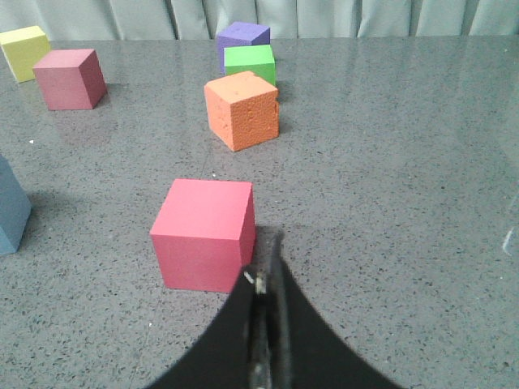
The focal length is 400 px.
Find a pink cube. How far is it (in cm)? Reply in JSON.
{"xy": [203, 232], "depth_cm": 26.7}
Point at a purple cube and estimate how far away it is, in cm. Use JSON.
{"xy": [240, 34], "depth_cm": 57.0}
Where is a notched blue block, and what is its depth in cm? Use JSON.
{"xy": [15, 204], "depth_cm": 35.3}
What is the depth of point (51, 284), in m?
0.32
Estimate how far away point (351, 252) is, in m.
0.33
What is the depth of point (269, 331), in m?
0.10
